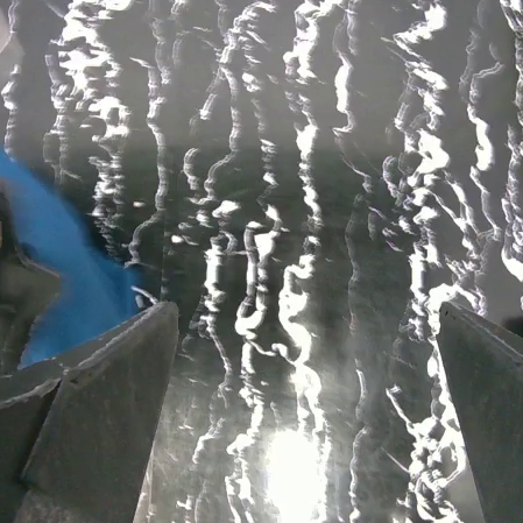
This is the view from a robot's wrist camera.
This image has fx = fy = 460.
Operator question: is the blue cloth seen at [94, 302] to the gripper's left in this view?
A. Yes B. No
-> A
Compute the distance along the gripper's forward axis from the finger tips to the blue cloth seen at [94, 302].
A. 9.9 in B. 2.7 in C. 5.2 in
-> C
